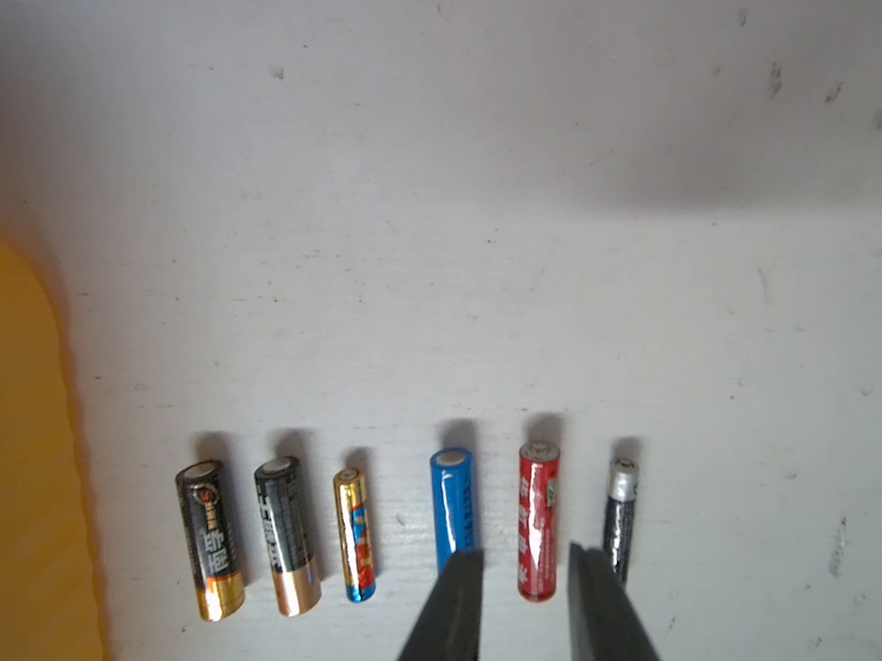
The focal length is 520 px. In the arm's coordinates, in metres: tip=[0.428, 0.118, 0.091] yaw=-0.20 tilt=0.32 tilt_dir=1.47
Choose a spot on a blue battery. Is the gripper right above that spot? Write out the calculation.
Blue battery: pixel (454, 460)
Where the gripper would land: (526, 412)
Gap right in the image ≈ -0.023 m
Gap up in the image ≈ -0.013 m
Image right, in the arm's axes = (cos(yaw), sin(yaw)) = (cos(-0.20), sin(-0.20)) = (0.980, -0.199)
Image up, in the arm's axes = (-sin(yaw), cos(yaw)) = (0.199, 0.980)
Move = gap right × image right + gap up × image up = -0.023 × (0.980, -0.199) + (-0.013) × (0.199, 0.980) = (-0.025, -0.008) m
Target = tip + move = (0.428, 0.118) + (-0.025, -0.008) = (0.403, 0.110) m
Distance to move = √((-0.025)² + (-0.008)²) = 0.026 m
Lined up (within 0.02 m)? 0.026 ≥ 0.02, so no
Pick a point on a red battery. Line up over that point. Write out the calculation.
Red battery: pixel (541, 453)
Where the gripper would land: (526, 412)
Gap right in the image ≈ 0.005 m
Gap up in the image ≈ -0.010 m
Image right, in the arm's axes = (cos(yaw), sin(yaw)) = (cos(-0.20), sin(-0.20)) = (0.980, -0.199)
Image up, in the arm's axes = (-sin(yaw), cos(yaw)) = (0.199, 0.980)
Move = gap right × image right + gap up × image up = 0.005 × (0.980, -0.199) + (-0.010) × (0.199, 0.980) = (0.003, -0.011) m
Target = tip + move = (0.428, 0.118) + (0.003, -0.011) = (0.431, 0.107) m
Distance to move = √(0.003² + (-0.011)²) = 0.011 m
Lined up before moving (within 0.02 m)? 0.011 < 0.02, so yes
